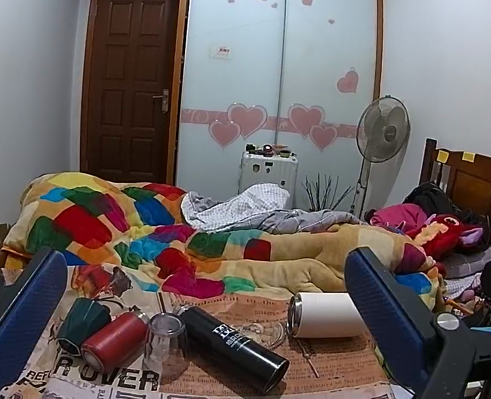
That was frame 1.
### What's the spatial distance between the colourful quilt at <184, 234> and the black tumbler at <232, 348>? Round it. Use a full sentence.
The vector from the colourful quilt at <184, 234> to the black tumbler at <232, 348> has a length of 26 in.

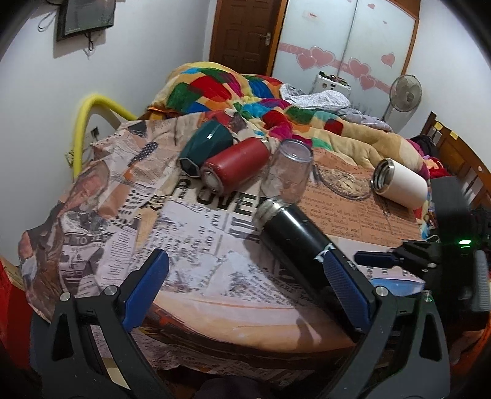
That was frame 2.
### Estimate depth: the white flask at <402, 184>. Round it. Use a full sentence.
The distance between the lens and the white flask at <402, 184> is 11 in.

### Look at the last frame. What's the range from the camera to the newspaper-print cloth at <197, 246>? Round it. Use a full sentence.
The camera depth at the newspaper-print cloth at <197, 246> is 9 in.

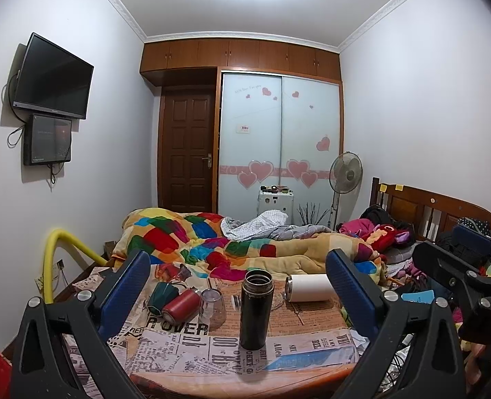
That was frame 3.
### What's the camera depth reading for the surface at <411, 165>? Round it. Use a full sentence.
The z-distance from the camera to the surface at <411, 165> is 49 in.

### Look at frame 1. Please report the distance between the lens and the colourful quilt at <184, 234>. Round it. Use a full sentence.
The distance between the lens and the colourful quilt at <184, 234> is 43 in.

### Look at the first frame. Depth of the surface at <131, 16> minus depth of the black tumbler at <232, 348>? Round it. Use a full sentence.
The extra depth of the surface at <131, 16> over the black tumbler at <232, 348> is 82 in.

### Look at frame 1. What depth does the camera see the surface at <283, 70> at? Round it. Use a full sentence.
The depth of the surface at <283, 70> is 90 in.

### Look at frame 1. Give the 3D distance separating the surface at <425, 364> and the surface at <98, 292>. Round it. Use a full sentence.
In the real scene, the surface at <425, 364> and the surface at <98, 292> are separated by 30 in, point to point.

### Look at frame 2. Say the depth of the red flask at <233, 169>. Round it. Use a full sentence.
The z-distance from the camera to the red flask at <233, 169> is 11 in.

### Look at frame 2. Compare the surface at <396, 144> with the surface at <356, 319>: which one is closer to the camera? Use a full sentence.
The nearer to the camera, of the surface at <396, 144> and the surface at <356, 319>, is the surface at <356, 319>.

